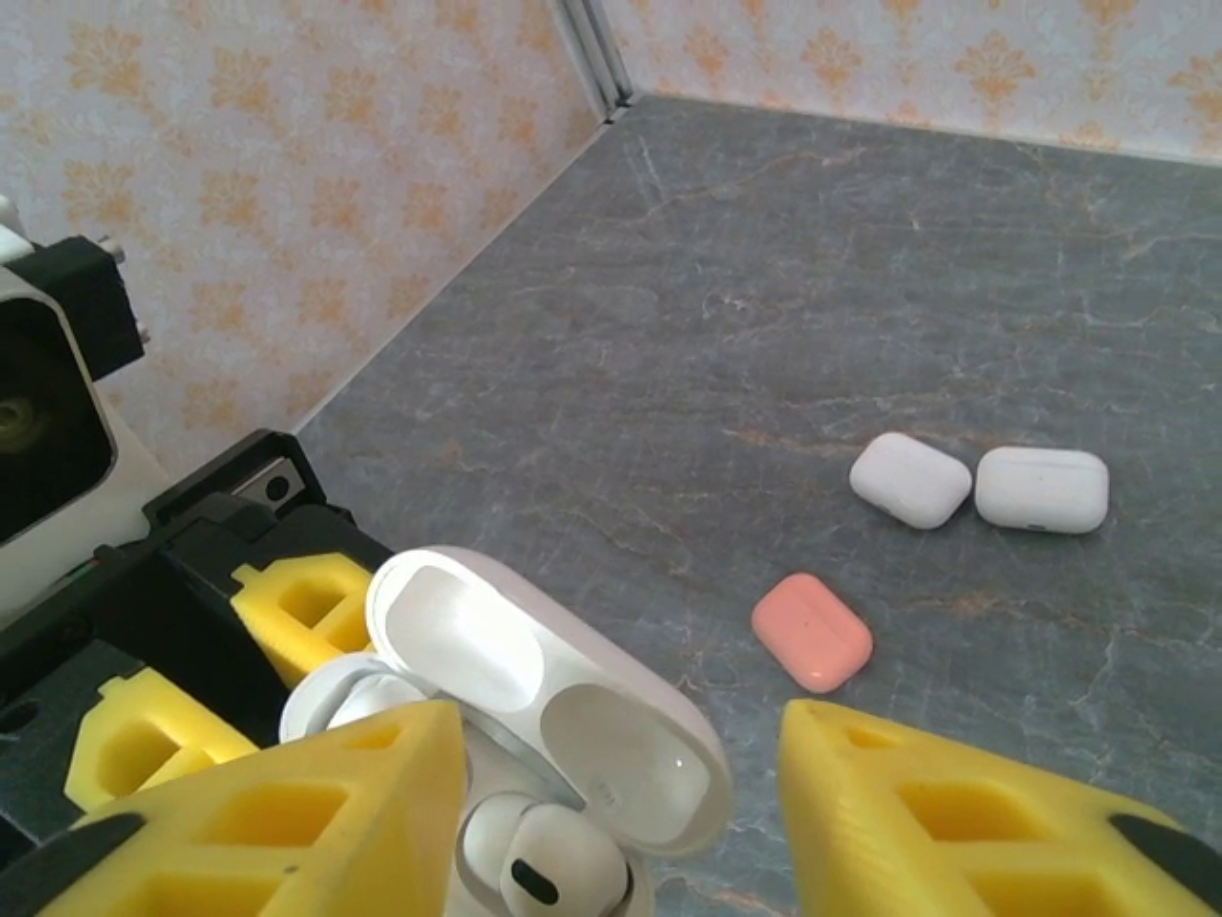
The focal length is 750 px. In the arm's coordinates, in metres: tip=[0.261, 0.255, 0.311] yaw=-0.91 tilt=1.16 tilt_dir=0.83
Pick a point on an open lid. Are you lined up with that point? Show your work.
Open lid: at (545, 696)
Going straight down, the gripper lands at: (653, 759)
Gap right in the image ≈ -0.012 m
Gap up in the image ≈ 0.008 m
Image right, in the arm's axes = (cos(yaw), sin(yaw)) = (cos(-0.91), sin(-0.91)) = (0.614, -0.790)
Image up, in the arm's axes = (-sin(yaw), cos(yaw)) = (0.790, 0.614)
Move = gap right · image right + gap up · image up = -0.012 · (0.614, -0.790) + 0.008 · (0.790, 0.614) = (-0.001, 0.014) m
New position = tip + move = (0.261, 0.255) + (-0.001, 0.014) = (0.260, 0.269) m
Length of the move = √((-0.001)² + 0.014²) = 0.014 m
Lined up (within 0.02 m)? 0.014 < 0.02, so yes
